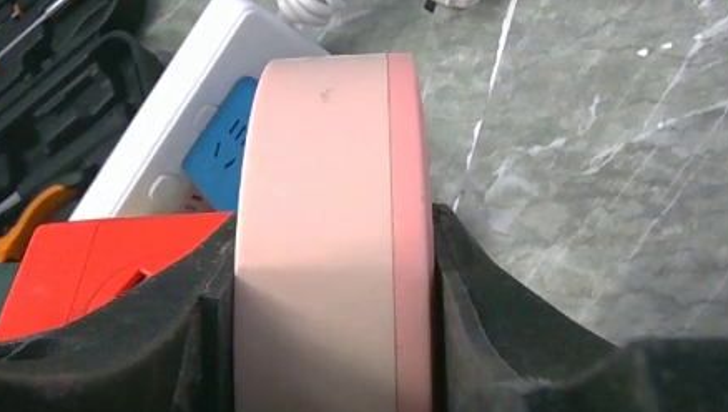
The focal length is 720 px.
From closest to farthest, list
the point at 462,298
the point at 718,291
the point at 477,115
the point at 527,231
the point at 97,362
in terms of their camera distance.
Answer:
1. the point at 97,362
2. the point at 462,298
3. the point at 718,291
4. the point at 527,231
5. the point at 477,115

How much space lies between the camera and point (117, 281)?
0.514ft

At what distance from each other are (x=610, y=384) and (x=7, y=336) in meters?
0.148

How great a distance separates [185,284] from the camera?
0.098m

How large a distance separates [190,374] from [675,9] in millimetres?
302

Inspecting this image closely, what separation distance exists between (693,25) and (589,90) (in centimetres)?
5.3

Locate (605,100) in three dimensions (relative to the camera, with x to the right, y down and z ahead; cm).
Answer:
(11.1, -4.8, 32.5)

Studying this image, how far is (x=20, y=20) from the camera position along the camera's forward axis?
54.2 cm

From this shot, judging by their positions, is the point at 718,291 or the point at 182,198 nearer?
the point at 718,291

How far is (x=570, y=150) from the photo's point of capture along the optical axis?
0.329m

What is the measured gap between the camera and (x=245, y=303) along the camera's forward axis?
0.349 feet

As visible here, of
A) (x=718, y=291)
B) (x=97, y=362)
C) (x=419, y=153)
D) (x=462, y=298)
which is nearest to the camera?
(x=97, y=362)

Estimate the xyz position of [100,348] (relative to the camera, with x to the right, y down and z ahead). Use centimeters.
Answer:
(-2.7, 1.4, 7.6)

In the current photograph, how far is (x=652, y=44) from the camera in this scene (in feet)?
1.042

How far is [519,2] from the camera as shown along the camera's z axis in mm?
356

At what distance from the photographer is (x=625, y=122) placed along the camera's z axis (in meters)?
0.318

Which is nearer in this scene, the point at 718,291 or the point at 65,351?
the point at 65,351

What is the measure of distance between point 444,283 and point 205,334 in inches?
1.31

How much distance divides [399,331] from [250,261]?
2.5 centimetres

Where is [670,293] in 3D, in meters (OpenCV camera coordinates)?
(0.125, 0.035, 0.296)

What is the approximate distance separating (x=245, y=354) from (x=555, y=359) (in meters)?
0.051

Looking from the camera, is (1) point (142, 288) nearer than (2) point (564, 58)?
Yes

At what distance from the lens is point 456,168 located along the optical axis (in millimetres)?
357
